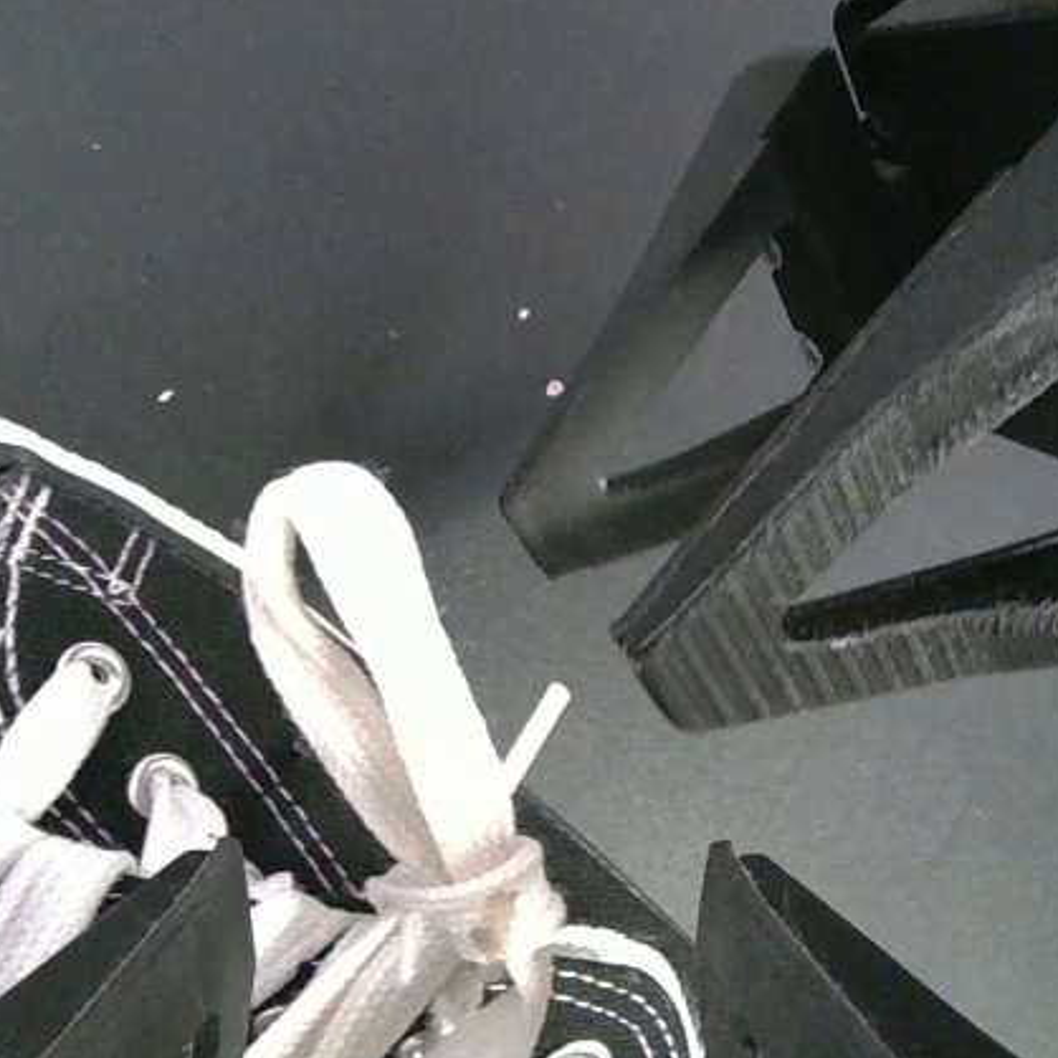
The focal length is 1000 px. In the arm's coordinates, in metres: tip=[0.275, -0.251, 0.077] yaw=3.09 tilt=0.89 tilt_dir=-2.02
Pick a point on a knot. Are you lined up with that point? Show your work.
Knot: pixel (479, 899)
Spot straight below the gripper: (417, 908)
Error right in the image ≈ 0.005 m
Error up in the image ≈ 0.000 m
Image right, in the arm's axes = (cos(yaw), sin(yaw)) = (cos(3.09), sin(3.09)) = (-0.999, 0.052)
Image up, in the arm's axes = (-sin(yaw), cos(yaw)) = (-0.052, -0.999)
Move = error right × image right + error up × image up = 0.005 × (-0.999, 0.052) + 0.000 × (-0.052, -0.999) = (-0.005, 0.000) m
Target = tip + move = (0.275, -0.251) + (-0.005, 0.000) = (0.270, -0.251) m
Length of the move = √((-0.005)² + 0.000²) = 0.005 m
Lined up (within 0.02 m)? 0.005 < 0.02, so yes
